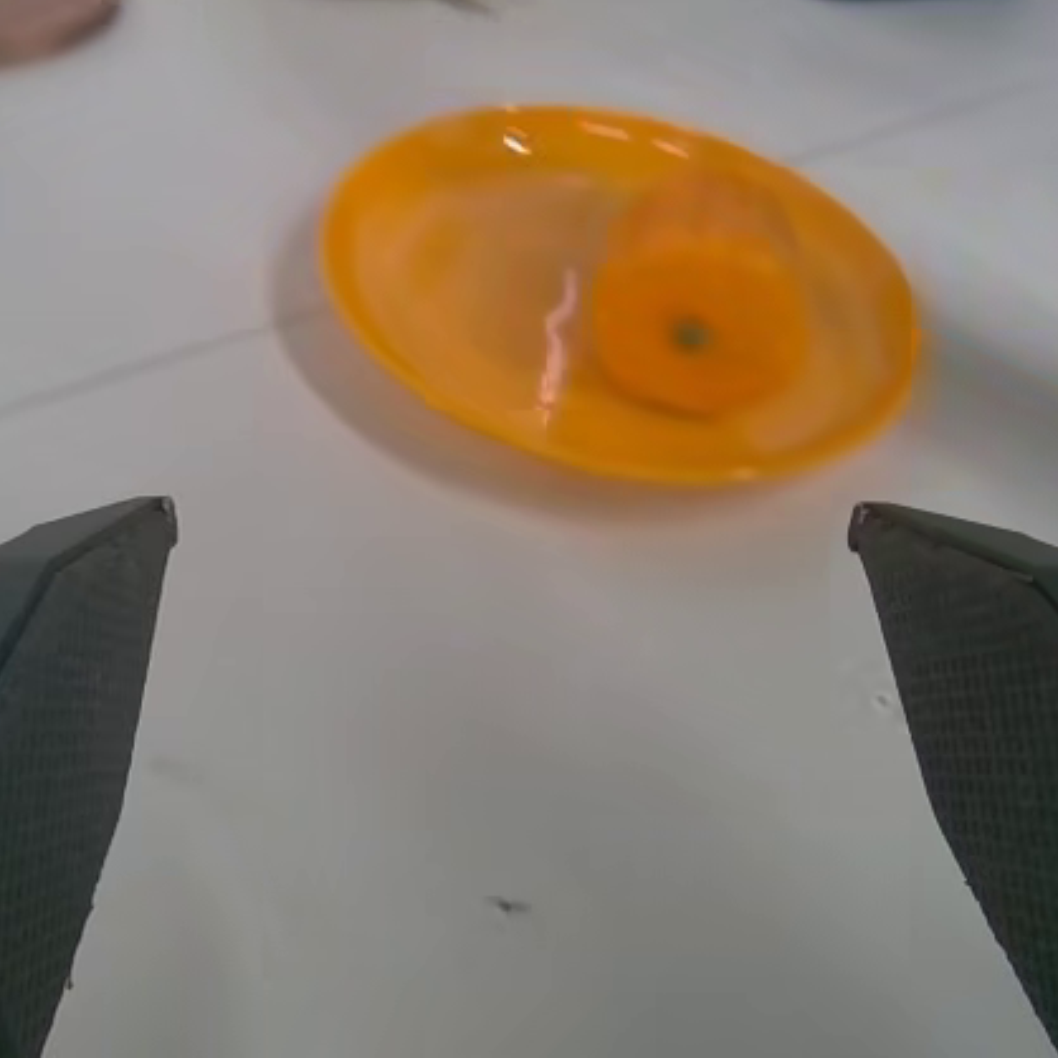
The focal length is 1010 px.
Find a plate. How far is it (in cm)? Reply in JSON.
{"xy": [451, 350], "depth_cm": 30.2}
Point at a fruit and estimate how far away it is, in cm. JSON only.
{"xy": [697, 325], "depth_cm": 27.6}
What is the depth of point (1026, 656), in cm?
7.5
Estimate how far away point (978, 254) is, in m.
0.383
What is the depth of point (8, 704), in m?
0.066
